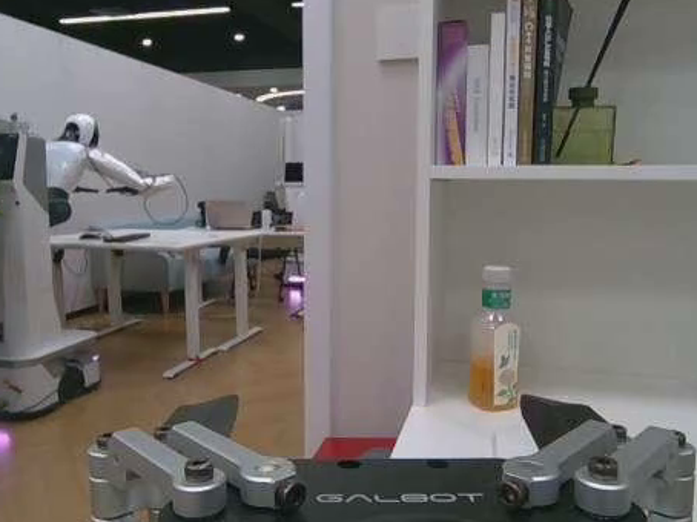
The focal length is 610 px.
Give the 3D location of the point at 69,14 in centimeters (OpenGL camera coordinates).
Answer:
(-286.5, 253.5, -618.2)

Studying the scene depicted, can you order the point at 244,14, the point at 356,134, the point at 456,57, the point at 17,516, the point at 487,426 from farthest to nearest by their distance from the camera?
1. the point at 244,14
2. the point at 17,516
3. the point at 356,134
4. the point at 456,57
5. the point at 487,426

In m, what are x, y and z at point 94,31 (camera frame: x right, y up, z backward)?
(-2.665, 2.409, -6.312)

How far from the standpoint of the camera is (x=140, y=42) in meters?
6.614

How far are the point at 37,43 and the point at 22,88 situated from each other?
37.4 centimetres

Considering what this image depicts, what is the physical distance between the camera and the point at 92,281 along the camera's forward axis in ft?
15.386

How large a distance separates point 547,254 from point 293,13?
611.2cm

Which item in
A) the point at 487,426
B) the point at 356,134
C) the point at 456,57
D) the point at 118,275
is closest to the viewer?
the point at 487,426

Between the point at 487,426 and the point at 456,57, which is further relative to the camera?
the point at 456,57

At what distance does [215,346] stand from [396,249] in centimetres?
303.2

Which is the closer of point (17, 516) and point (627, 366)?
point (627, 366)

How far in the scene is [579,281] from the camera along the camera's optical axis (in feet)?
3.386

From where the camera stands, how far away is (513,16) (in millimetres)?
828

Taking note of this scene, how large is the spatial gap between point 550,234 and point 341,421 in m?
0.533

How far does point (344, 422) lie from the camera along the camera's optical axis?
1184mm

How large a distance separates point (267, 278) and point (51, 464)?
14.278ft

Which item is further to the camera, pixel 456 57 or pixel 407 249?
pixel 407 249

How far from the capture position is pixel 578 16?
3.233 ft

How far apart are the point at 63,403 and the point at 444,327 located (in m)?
2.438

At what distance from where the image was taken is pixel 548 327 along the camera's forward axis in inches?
41.50

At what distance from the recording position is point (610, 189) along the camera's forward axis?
1001mm

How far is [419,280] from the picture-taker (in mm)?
856

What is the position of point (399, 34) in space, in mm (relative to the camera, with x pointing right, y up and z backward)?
(90, 397, -1057)
